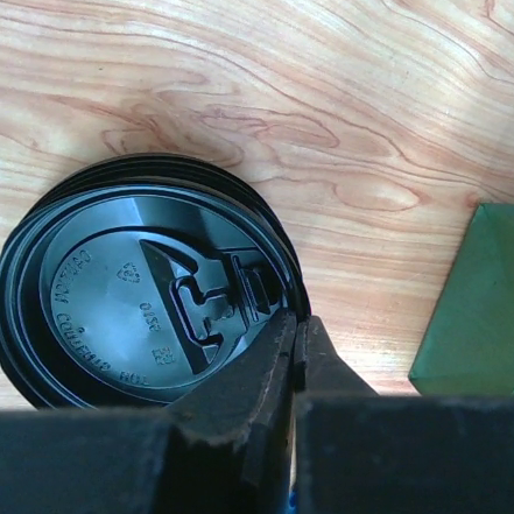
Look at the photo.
Give the horizontal offset in the image from the fingertips to the black lid. Use a full sentence. The horizontal offset in the image from the tool tip to the black lid is 0.046 m left.
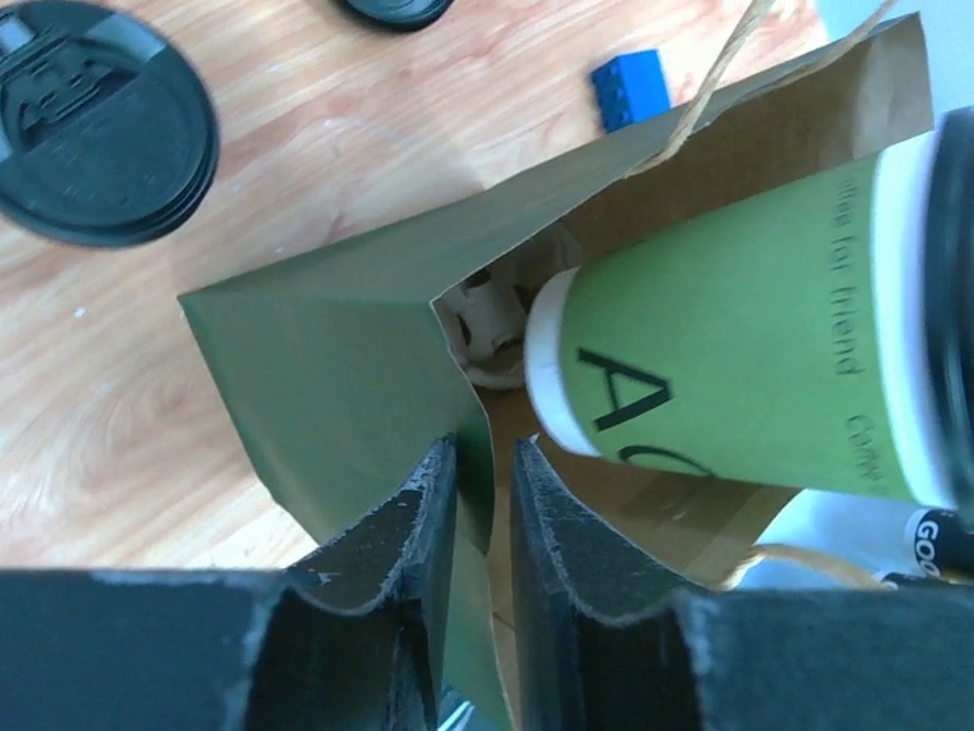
Give the horizontal offset in the image from the fingertips to the black lid at x=76, y=107. Use a full sentence. The horizontal offset in the image from the tool tip to the black lid at x=76, y=107 is 0.148 m left.
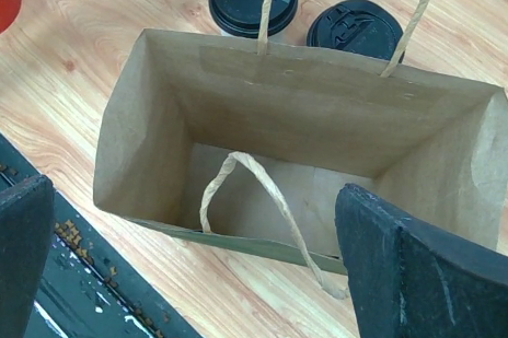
Give the horizontal offset in the image from the fingertips to the bag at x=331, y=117. Use a full sentence. The horizontal offset in the image from the tool tip to the bag is 0.096 m right.
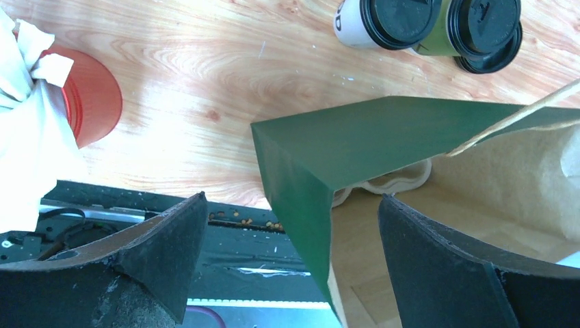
Give the horizontal offset in the image from the fingertips to the paper bag at x=329, y=148. Use a full sentence. The horizontal offset in the image from the tool tip to the paper bag at x=329, y=148 is 0.027 m right.
